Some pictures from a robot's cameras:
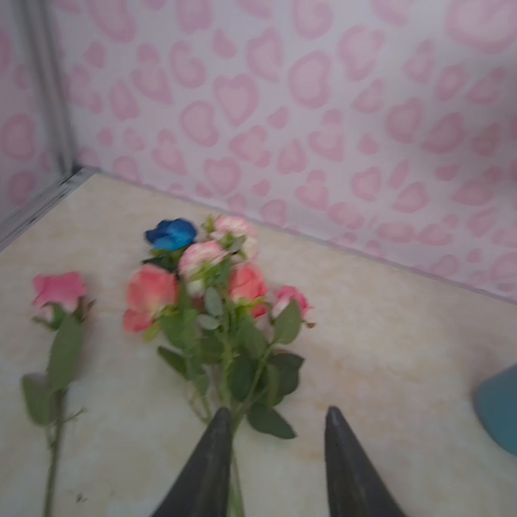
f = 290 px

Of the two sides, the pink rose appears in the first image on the left.
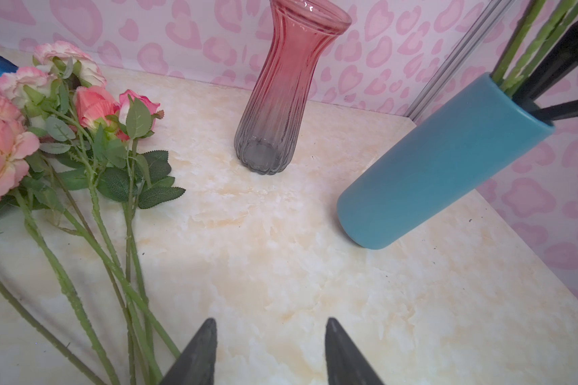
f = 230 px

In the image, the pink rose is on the left.
